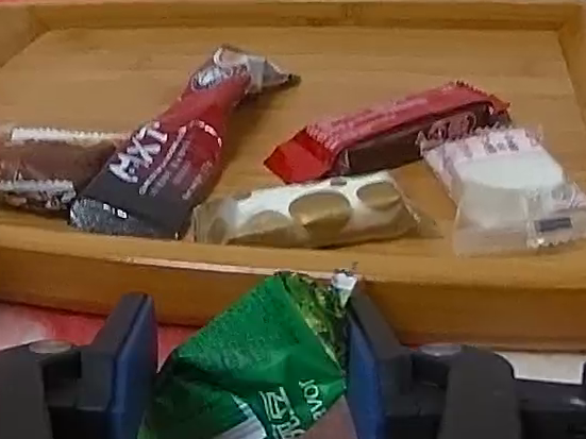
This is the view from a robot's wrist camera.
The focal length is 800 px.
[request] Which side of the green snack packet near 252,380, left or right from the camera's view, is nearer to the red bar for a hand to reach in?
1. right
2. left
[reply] 1.
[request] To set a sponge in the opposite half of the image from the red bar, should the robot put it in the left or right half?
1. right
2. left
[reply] 2.
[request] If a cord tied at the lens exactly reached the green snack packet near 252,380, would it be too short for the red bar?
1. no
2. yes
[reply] 2.
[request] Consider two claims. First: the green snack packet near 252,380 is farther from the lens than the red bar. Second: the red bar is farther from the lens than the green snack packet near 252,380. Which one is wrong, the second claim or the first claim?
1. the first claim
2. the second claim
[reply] 1.
